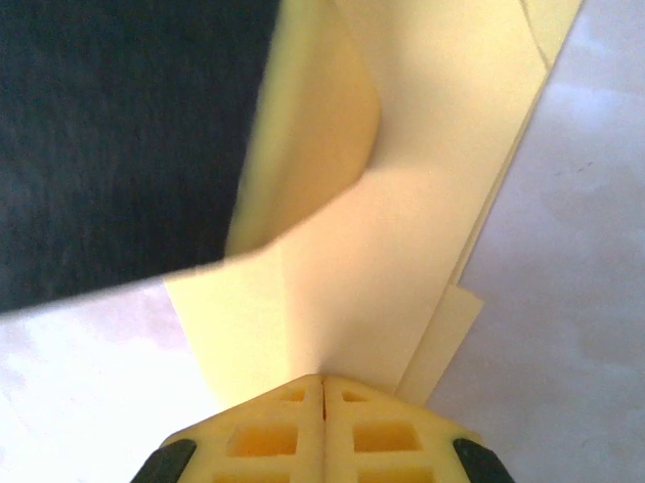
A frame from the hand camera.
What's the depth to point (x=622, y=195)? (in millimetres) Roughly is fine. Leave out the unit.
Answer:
67
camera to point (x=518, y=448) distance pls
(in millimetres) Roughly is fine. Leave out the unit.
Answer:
79
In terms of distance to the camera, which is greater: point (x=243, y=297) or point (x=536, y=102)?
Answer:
point (x=243, y=297)
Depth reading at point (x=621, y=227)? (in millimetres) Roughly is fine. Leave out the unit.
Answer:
68
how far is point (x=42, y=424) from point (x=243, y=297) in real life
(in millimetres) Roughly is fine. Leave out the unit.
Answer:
96
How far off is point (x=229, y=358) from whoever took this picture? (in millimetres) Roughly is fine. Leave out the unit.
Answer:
101
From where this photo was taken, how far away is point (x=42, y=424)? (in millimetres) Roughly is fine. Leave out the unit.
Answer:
133
